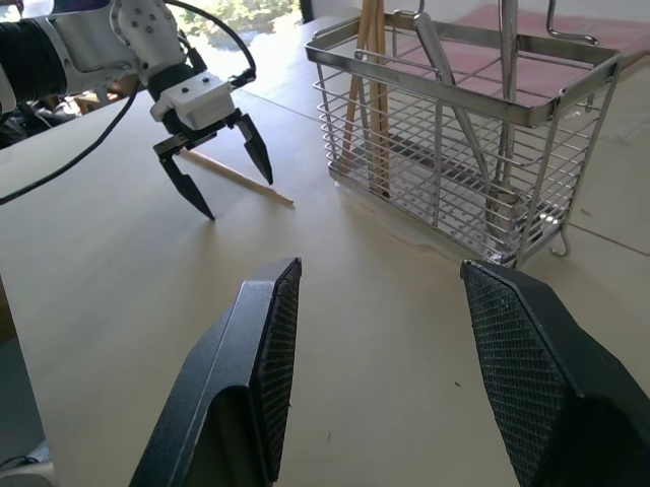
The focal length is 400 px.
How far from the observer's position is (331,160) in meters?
0.420

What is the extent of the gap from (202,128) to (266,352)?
12.15 inches

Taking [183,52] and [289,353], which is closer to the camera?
[289,353]

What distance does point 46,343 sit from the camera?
1.052 ft

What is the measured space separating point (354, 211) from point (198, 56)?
7.95 inches

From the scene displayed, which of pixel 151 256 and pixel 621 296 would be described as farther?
pixel 151 256

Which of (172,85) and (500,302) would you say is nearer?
(500,302)

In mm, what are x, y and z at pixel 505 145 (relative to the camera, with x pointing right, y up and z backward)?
(117, 62, -250)

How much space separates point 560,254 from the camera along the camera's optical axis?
291 millimetres

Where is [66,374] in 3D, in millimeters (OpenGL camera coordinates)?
(-189, -98, -295)

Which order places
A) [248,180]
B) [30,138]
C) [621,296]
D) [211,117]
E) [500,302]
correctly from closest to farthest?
[500,302]
[621,296]
[211,117]
[248,180]
[30,138]

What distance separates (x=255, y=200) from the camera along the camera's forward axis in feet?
1.358

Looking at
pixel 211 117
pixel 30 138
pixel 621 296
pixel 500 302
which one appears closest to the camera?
pixel 500 302

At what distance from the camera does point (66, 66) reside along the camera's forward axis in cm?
31.4

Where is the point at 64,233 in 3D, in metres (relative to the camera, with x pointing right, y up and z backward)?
(-0.276, 0.011, -0.429)

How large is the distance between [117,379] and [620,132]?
499 millimetres

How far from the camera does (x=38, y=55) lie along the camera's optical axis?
30.0 cm

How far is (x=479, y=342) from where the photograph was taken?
0.301 feet

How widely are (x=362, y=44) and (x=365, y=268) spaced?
181 mm

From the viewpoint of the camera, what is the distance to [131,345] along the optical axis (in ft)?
0.997

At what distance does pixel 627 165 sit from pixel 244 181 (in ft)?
1.206

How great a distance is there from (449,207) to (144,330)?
26.9 centimetres

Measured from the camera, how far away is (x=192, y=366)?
6.5 centimetres
